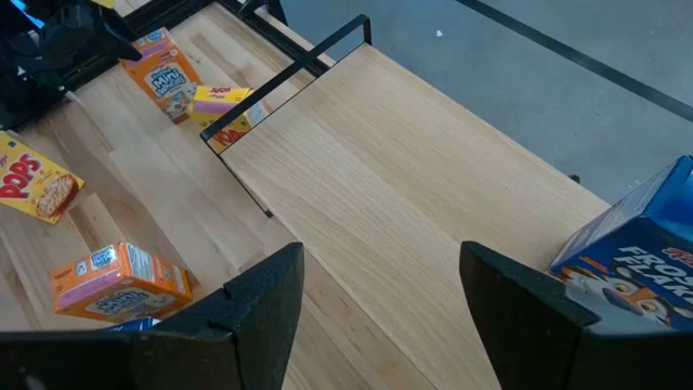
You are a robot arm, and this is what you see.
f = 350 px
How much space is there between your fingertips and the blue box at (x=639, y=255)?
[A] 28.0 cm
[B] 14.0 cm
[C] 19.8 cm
B
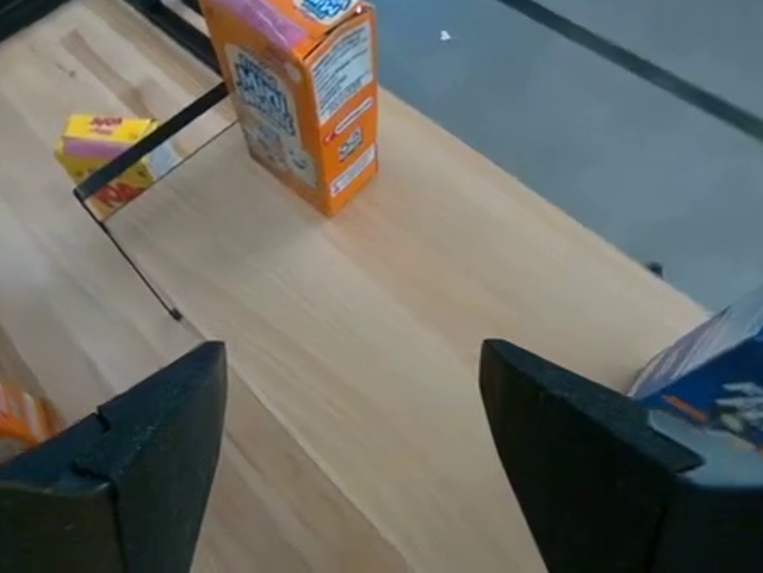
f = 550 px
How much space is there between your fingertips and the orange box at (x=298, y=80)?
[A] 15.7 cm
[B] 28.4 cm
A
